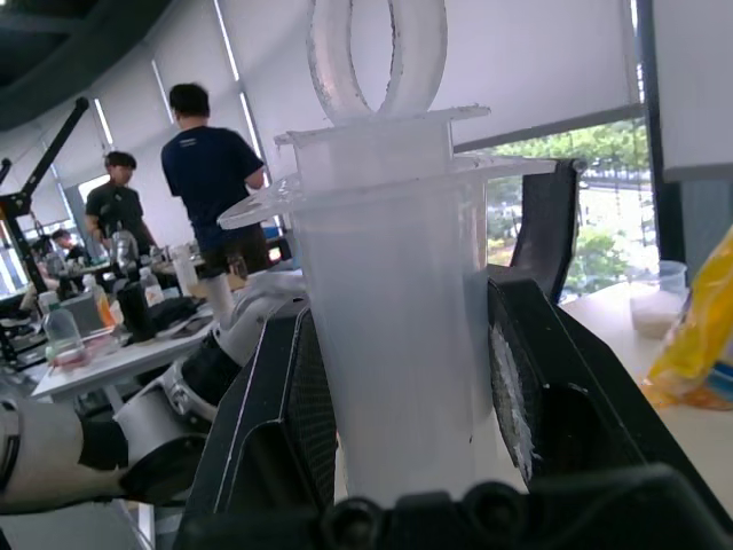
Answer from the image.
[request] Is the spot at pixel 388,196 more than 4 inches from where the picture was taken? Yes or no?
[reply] No.
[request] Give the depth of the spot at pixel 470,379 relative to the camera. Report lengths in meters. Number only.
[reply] 0.088
